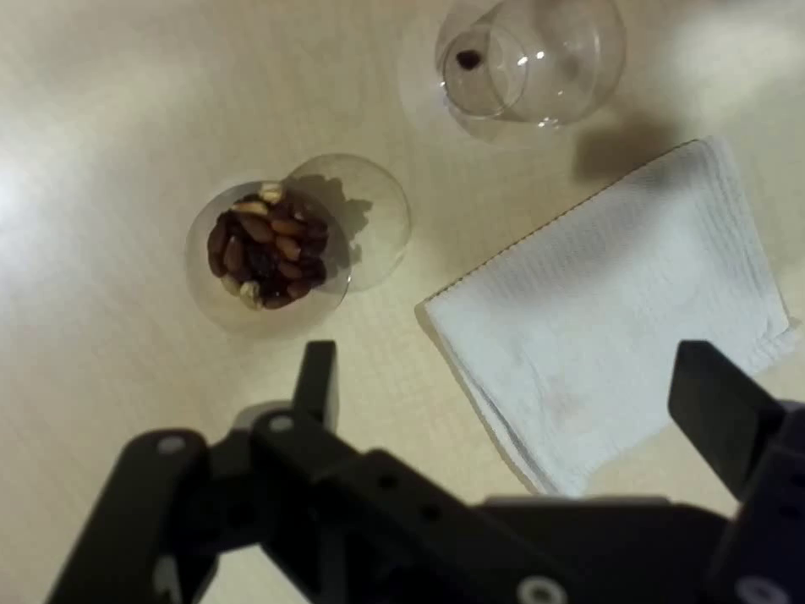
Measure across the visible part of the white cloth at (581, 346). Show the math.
Actual span ≈ 23.0 cm
Opposite edges: (480, 412), (756, 234)
Apparent span = √((756 − 480)² + (412 − 234)²) = 328 px
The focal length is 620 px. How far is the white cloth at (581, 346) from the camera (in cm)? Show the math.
Distance = focal length × actual span ÷ apparent span = 620 × 23.0 ÷ 328 = 43.5 cm
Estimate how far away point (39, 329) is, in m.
0.397
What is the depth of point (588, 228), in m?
0.415
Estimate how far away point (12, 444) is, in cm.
41.4
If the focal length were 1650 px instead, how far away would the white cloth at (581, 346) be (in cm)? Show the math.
Distance = focal length × actual span ÷ apparent span = 1650 × 23.0 ÷ 328 = 115.7 cm
